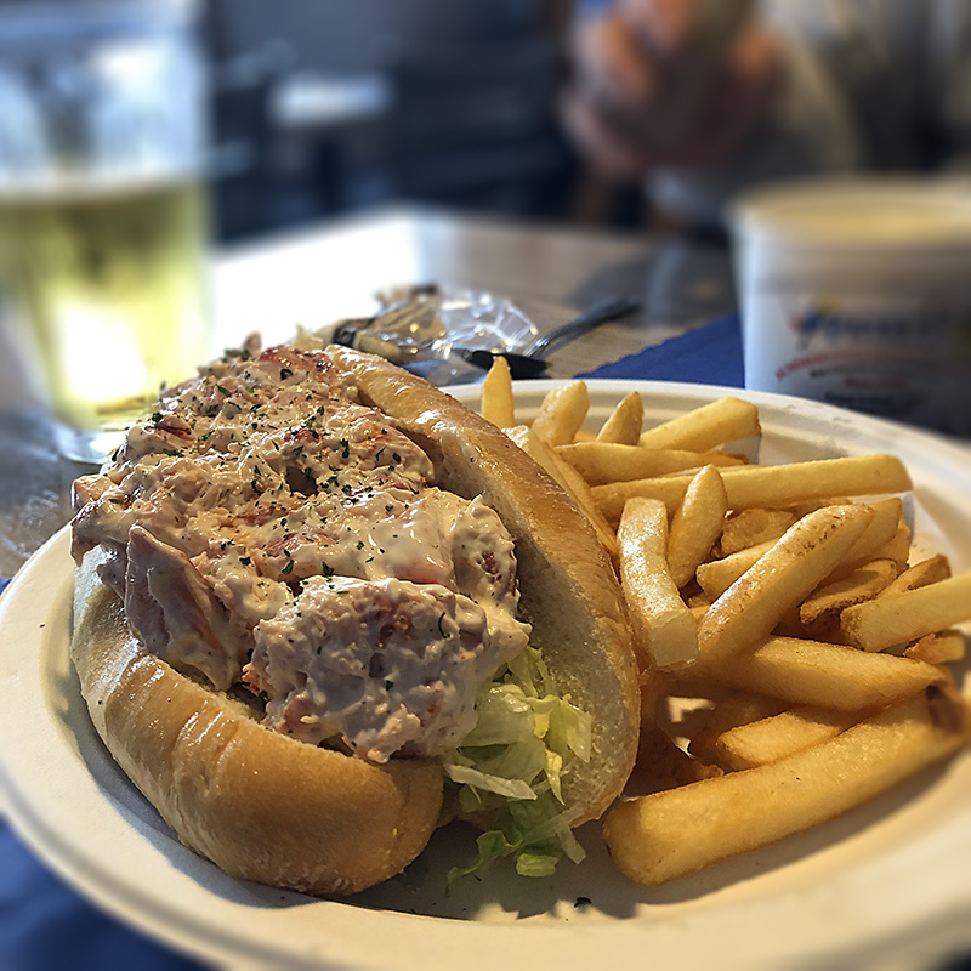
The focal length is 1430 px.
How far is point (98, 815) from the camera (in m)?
0.29
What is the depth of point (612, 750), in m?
0.30
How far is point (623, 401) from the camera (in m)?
0.35
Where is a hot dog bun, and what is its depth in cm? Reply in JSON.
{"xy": [339, 790], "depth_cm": 28.7}
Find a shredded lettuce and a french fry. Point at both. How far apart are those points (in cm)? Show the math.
Shredded lettuce: at (521, 768), depth: about 30.6 cm
French fry: at (771, 483), depth: about 32.9 cm
Gap across the image: about 8.4 cm
Depth gap = 32.9 - 30.6 = 2.3 cm
Total distance = sqrt(gap across the image^2 + depth gap^2) = sqrt(8.4^2 + 2.3^2) = 8.7 cm
